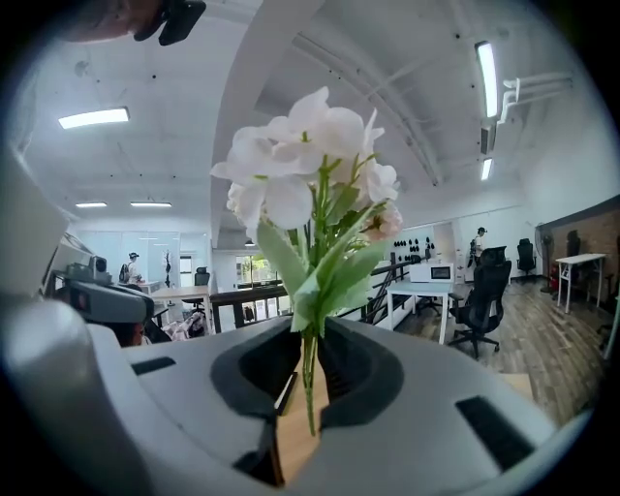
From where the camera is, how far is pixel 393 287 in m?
1.808

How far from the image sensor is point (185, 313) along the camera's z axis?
212.8cm

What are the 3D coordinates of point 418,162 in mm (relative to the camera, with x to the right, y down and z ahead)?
(2948, -2248, 3073)

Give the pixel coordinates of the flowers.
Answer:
[311, 183]

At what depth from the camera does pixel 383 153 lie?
294.8cm

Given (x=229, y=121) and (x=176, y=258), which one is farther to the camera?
(x=176, y=258)

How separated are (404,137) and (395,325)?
3.381 m

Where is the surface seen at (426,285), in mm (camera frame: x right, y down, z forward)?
(1496, 505, 1539)

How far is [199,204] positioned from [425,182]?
7895 mm

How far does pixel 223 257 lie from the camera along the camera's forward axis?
253.43 inches

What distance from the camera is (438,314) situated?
1.934 metres

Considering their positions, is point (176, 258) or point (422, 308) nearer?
point (422, 308)

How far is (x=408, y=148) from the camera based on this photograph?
8.712 ft

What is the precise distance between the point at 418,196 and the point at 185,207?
8290 millimetres

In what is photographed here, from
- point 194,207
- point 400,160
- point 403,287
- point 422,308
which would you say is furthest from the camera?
point 194,207

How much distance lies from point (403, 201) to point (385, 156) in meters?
2.743

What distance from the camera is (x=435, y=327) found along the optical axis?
158.4 cm

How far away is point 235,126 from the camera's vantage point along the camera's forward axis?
2.574ft
